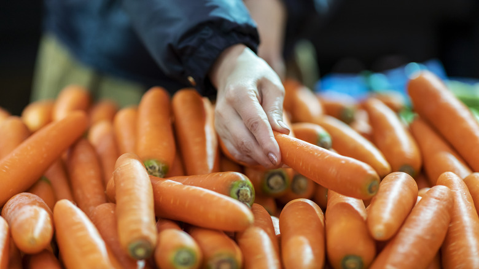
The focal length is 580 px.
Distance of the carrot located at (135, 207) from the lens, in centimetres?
70.9
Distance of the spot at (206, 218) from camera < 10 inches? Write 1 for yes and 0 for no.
0
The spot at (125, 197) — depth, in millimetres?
727
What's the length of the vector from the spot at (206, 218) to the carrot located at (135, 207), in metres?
0.089
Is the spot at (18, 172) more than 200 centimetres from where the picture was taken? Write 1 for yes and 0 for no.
0
